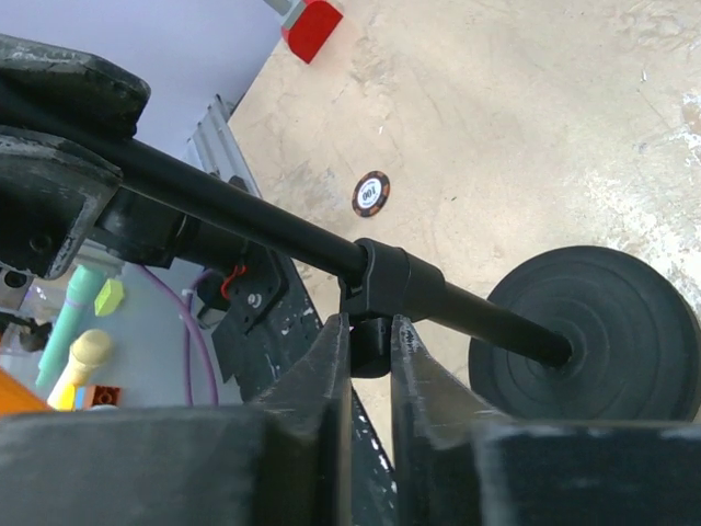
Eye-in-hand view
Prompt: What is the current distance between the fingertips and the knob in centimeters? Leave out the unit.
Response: 1.1

